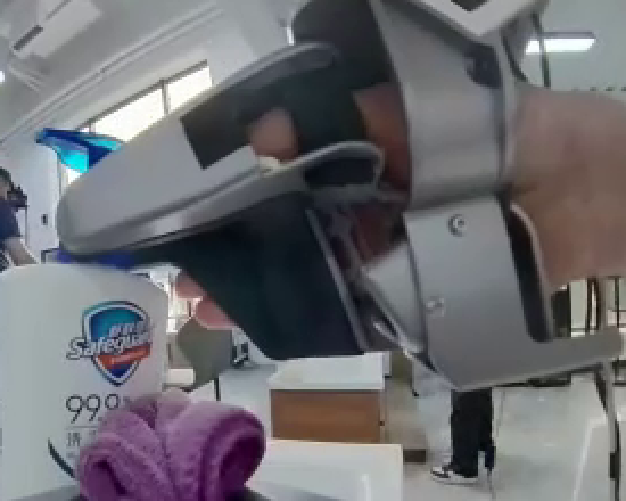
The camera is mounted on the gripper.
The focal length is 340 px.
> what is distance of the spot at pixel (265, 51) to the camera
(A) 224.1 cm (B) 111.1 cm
(A) 224.1 cm
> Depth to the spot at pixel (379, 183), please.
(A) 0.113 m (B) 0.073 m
(A) 0.113 m
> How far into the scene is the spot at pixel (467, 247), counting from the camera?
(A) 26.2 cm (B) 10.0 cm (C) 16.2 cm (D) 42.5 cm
(B) 10.0 cm
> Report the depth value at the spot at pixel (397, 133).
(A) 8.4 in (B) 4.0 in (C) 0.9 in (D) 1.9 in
(B) 4.0 in
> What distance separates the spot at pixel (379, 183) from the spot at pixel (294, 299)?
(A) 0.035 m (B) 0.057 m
(B) 0.057 m
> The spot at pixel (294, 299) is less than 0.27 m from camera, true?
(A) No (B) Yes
(B) Yes
